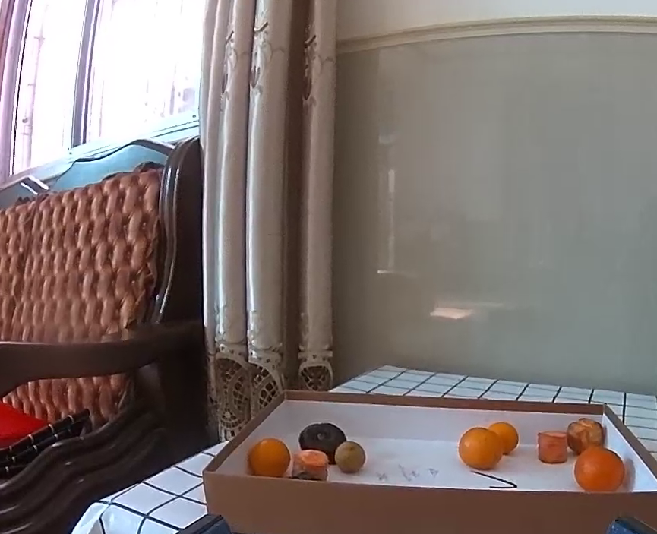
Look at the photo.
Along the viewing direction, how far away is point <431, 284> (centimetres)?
Point <431, 284> sits about 88.2 cm away.
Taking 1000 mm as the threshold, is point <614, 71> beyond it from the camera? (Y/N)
N
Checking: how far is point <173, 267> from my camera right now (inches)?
I'd say 37.6 in.
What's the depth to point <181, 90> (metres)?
I'd say 1.366 m.
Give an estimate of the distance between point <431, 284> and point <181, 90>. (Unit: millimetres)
Around 871 mm.
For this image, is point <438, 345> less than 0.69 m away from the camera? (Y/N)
N
